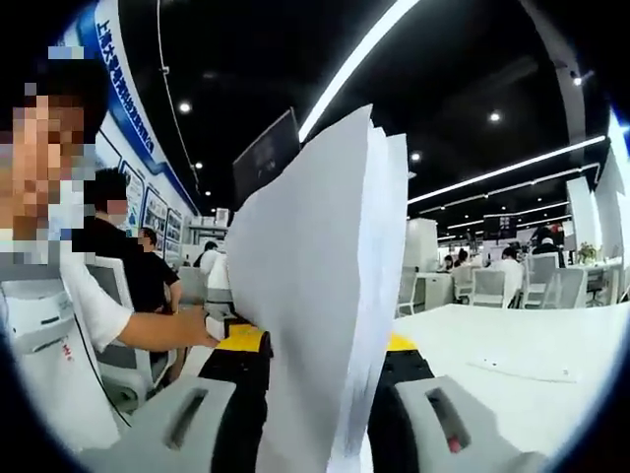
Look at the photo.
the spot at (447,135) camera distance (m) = 2.46
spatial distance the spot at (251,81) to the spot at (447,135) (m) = 2.90
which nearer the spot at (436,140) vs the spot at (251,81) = spot at (251,81)
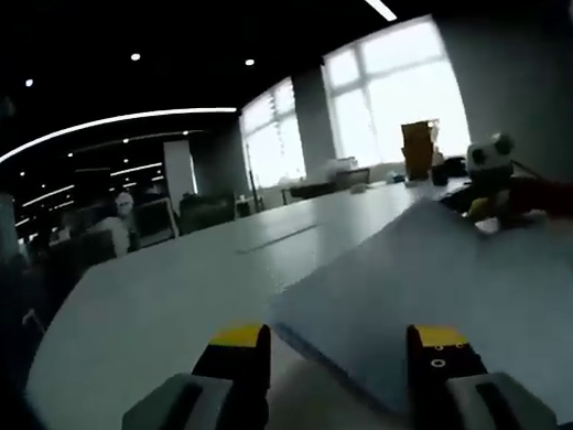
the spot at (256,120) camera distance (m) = 4.38
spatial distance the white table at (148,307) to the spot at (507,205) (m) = 0.58
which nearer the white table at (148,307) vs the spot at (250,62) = white table at (148,307)
